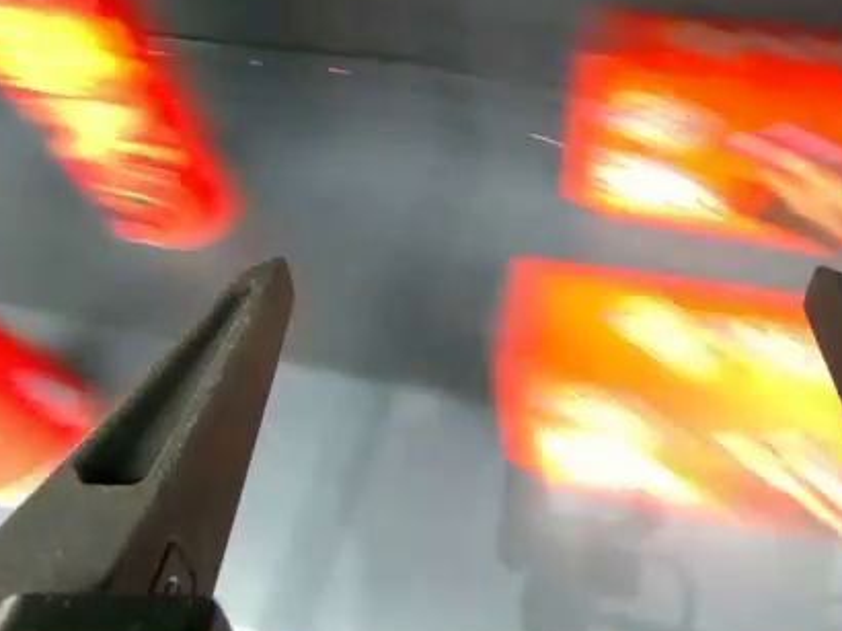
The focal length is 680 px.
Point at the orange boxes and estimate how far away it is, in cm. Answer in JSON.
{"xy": [797, 109], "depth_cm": 32.0}
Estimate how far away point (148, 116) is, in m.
0.322
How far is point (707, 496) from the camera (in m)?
0.297
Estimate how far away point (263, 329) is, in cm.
10.8
